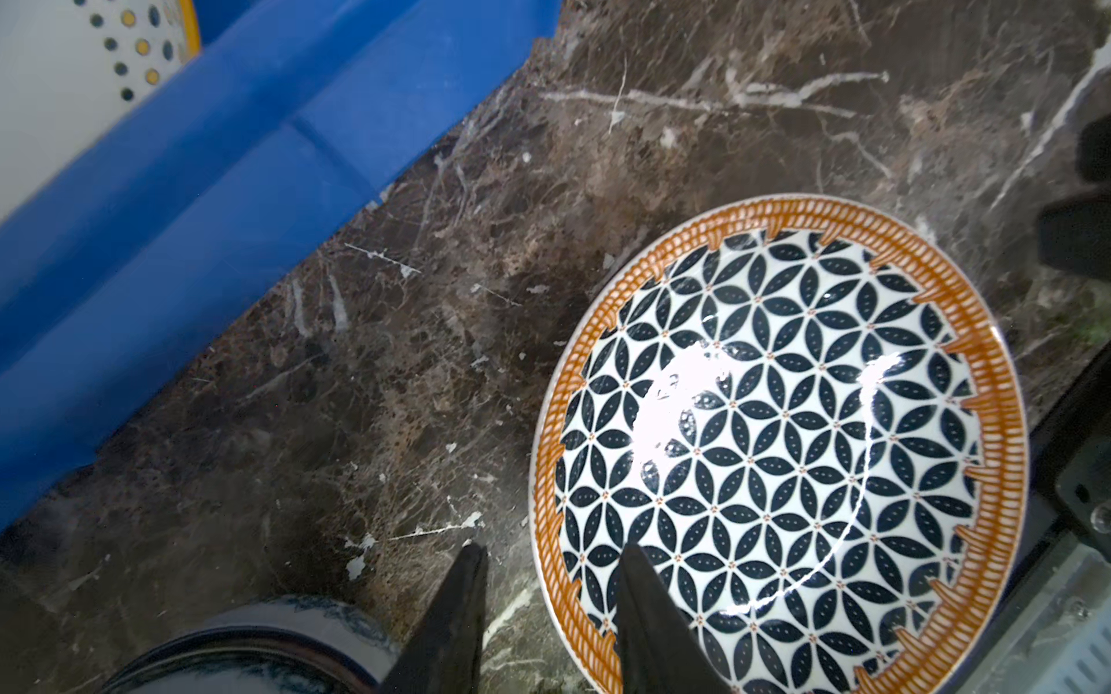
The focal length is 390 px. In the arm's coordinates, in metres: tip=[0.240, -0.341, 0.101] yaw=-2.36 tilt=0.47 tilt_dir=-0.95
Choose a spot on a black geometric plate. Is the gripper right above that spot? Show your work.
Black geometric plate: at (782, 432)
Going straight down, the gripper lands at: (537, 505)
Gap right in the image ≈ 0.115 m
Gap up in the image ≈ 0.014 m
Image right, in the arm's axes = (cos(yaw), sin(yaw)) = (cos(-2.36), sin(-2.36)) = (-0.710, -0.704)
Image up, in the arm's axes = (-sin(yaw), cos(yaw)) = (0.704, -0.710)
Move = gap right × image right + gap up × image up = 0.115 × (-0.710, -0.704) + 0.014 × (0.704, -0.710) = (-0.072, -0.091) m
Target = tip + move = (0.240, -0.341) + (-0.072, -0.091) = (0.168, -0.432) m
Length of the move = √((-0.072)² + (-0.091)²) = 0.116 m
Lined up (within 0.02 m)? 0.116 ≥ 0.02, so no
